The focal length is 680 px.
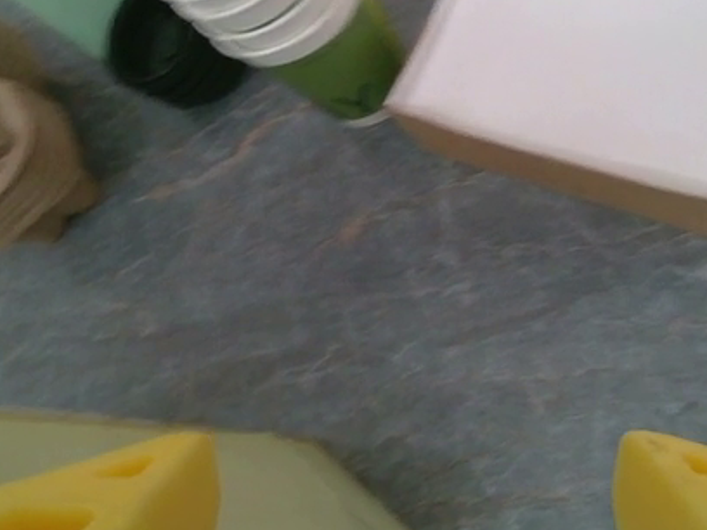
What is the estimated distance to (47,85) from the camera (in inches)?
23.82

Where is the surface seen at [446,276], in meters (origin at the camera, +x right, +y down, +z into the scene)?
(0.052, 0.006, 0.379)

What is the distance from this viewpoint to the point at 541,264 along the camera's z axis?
0.35m

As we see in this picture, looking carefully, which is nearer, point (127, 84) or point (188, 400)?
point (188, 400)

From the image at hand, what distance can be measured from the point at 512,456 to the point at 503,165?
5.91 inches

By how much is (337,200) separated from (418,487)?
17.7 cm

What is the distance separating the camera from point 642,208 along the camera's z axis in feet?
1.05

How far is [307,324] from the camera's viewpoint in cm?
41.1

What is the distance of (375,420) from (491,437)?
0.215 feet

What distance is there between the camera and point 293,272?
1.400 ft

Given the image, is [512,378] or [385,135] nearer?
[512,378]

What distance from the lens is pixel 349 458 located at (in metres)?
0.38

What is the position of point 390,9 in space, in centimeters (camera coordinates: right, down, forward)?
(2.5, -17.5, 45.1)

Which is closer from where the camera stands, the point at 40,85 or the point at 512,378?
the point at 512,378

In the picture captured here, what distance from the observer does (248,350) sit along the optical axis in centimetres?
42.7

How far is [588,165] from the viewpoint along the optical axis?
0.31m

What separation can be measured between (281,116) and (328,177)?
0.218ft
